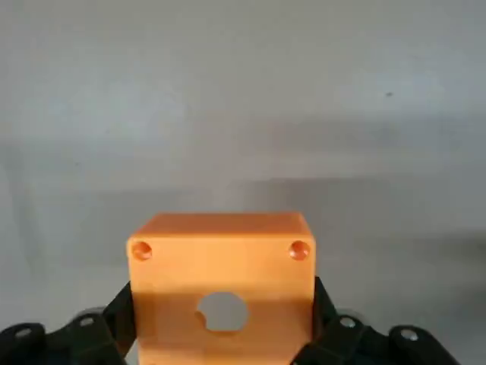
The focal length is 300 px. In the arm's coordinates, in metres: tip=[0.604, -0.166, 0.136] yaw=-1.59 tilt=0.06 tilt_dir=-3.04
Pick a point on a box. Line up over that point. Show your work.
Box: pixel (222, 274)
Where the gripper would land: (237, 212)
Error right in the image ≈ 0.000 m
Error up in the image ≈ 0.022 m (measured parallel to the ground, though from here the point appears below the landing spot)
Image right, in the arm's axes = (cos(yaw), sin(yaw)) = (cos(-1.59), sin(-1.59)) = (-0.019, -1.000)
Image up, in the arm's axes = (-sin(yaw), cos(yaw)) = (1.000, -0.019)
Move = error right × image right + error up × image up = 0.000 × (-0.019, -1.000) + 0.022 × (1.000, -0.019) = (0.022, 0.000) m
Goal = tip + move = (0.604, -0.166) + (0.022, 0.000) = (0.626, -0.166) m
Distance to move = √(0.022² + 0.000²) = 0.022 m
Lined up to begin with (within 0.02 m)? 0.022 ≥ 0.02, so no
